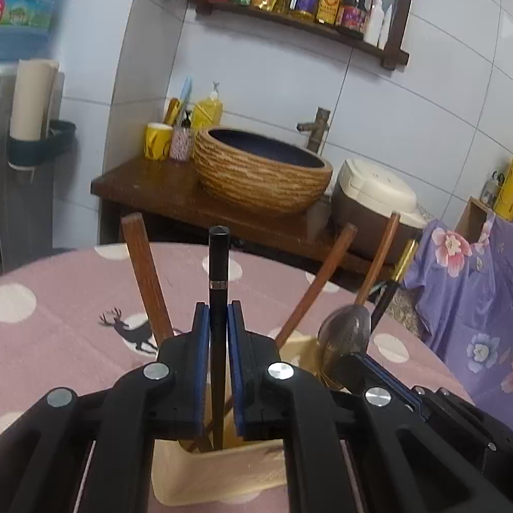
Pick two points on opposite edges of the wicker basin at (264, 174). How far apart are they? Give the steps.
True size ≈ 34.1 cm
Edge pixels: (193, 152), (322, 192)
Size in pixels = √((322 − 193)² + (192 − 152)²) = 135 px
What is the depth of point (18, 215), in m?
0.696
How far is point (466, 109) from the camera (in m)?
0.854
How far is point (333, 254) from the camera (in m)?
0.172
